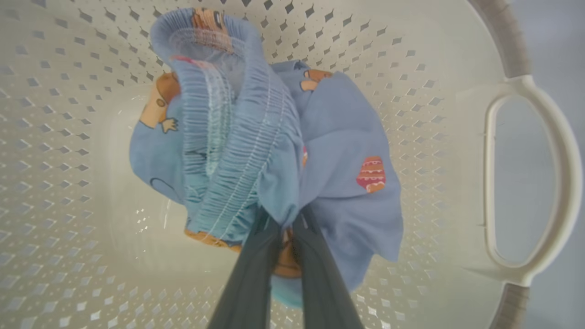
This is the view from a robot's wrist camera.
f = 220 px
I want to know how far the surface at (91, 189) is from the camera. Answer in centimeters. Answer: around 16.1 cm
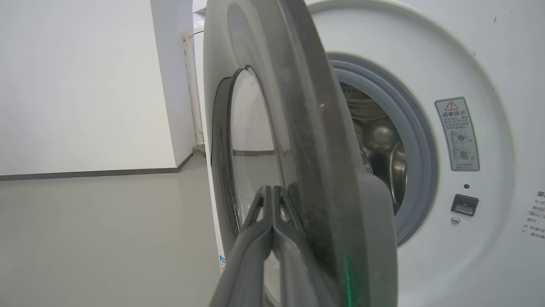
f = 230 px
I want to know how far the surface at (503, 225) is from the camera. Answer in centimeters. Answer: around 20.9 cm
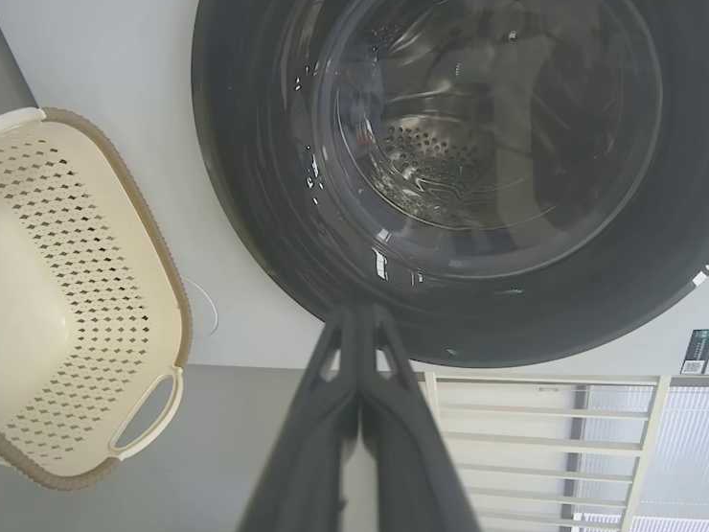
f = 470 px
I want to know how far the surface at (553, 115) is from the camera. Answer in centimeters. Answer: around 37.4 cm
